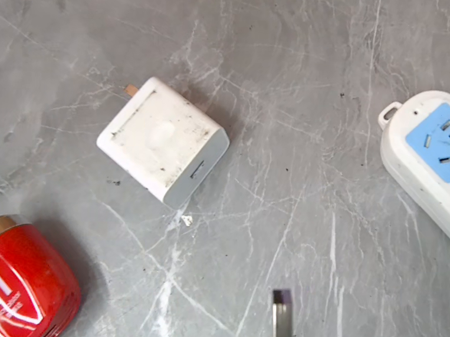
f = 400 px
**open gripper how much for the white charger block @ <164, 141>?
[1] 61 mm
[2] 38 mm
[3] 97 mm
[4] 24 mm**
1

